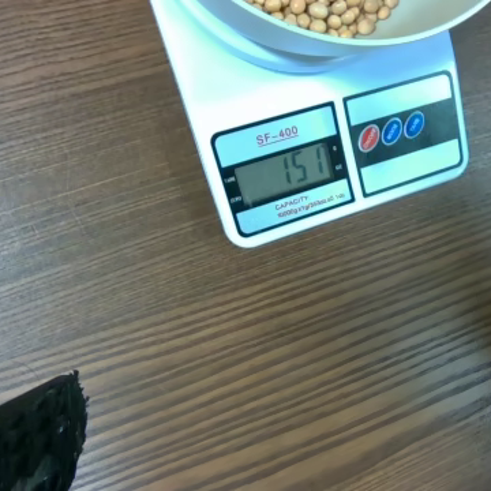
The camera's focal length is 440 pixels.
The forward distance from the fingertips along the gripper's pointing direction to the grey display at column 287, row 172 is 15.6 cm.
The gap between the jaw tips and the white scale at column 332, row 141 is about 16.9 cm.
